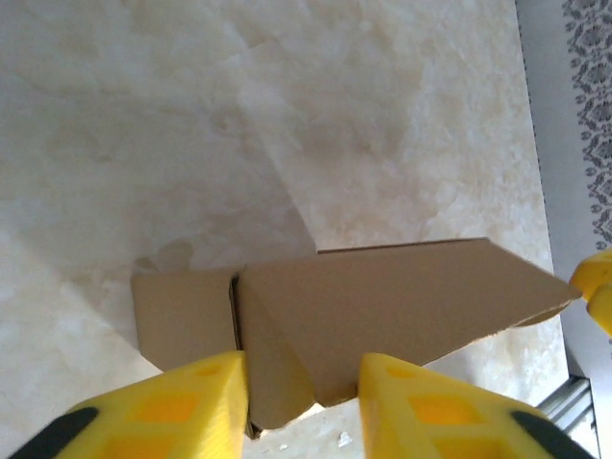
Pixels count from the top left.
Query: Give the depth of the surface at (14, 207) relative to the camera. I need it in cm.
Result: About 20.6 cm
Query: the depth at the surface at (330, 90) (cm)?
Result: About 35.4 cm
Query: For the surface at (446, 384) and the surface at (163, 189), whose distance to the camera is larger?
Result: The surface at (163, 189)
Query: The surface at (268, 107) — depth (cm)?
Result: About 31.2 cm
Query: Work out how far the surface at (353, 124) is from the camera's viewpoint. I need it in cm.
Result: About 36.7 cm
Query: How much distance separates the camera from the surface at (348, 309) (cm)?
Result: About 12.9 cm
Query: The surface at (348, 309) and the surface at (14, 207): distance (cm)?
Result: About 19.7 cm
